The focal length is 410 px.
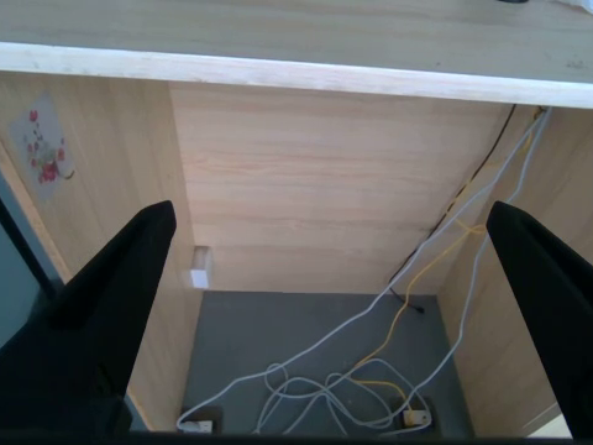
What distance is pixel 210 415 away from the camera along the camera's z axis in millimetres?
1020

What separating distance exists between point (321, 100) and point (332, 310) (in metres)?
0.636

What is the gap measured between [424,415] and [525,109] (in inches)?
29.87

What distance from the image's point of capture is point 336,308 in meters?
1.219

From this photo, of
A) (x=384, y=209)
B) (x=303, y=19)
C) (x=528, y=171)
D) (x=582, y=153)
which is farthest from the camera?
(x=384, y=209)

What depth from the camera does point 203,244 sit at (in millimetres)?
1087

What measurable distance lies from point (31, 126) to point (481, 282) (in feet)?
3.234

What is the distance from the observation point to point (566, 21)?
37.0 cm

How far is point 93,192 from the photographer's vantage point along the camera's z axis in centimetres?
48.3

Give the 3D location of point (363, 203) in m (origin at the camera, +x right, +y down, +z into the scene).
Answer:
(0.164, -0.043, 1.003)

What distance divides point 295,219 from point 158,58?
0.791 meters

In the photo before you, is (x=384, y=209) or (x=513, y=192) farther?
(x=384, y=209)

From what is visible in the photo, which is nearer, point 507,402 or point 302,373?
point 507,402

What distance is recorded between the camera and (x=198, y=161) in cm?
90.4

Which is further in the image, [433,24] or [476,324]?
[476,324]

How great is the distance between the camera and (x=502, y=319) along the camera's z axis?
935 mm

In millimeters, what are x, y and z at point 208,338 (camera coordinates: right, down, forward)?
(-238, 318, 1139)

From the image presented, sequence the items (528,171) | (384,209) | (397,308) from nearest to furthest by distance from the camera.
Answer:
(528,171) → (384,209) → (397,308)

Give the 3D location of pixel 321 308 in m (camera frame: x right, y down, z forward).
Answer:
(0.077, 0.255, 1.217)

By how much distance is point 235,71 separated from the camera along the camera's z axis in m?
0.259

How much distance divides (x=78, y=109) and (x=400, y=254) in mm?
886

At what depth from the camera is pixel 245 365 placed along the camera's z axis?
110.0 centimetres

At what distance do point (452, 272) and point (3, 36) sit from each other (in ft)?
3.712
